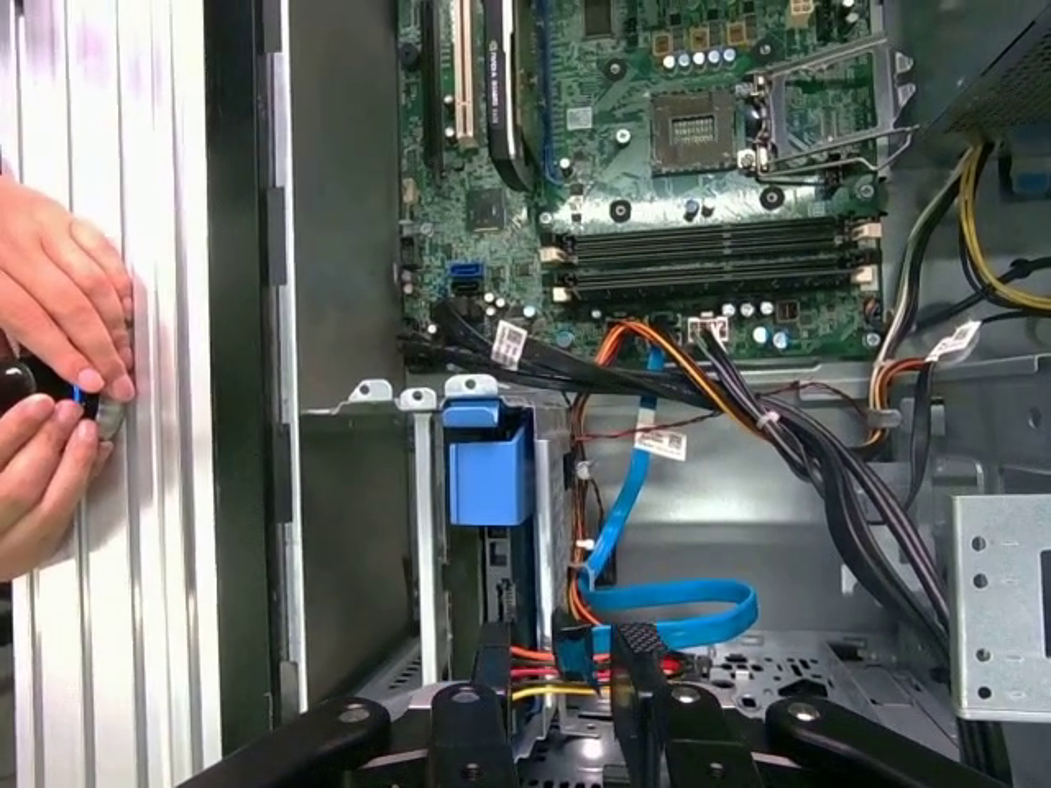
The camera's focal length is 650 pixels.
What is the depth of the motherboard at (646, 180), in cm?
33.2
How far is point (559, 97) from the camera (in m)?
0.346
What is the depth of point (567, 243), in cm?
33.0
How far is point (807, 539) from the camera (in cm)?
33.5
